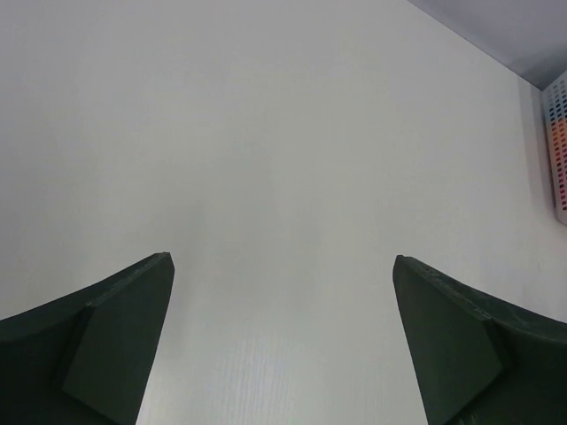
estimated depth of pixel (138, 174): 0.331 m
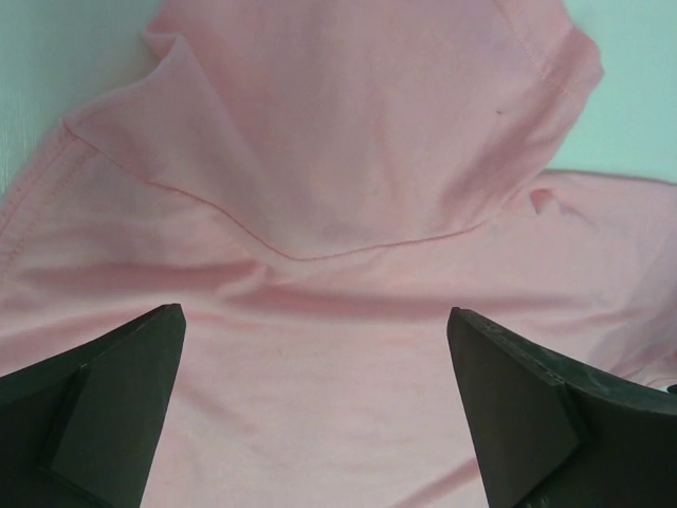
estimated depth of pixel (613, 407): 0.067 m
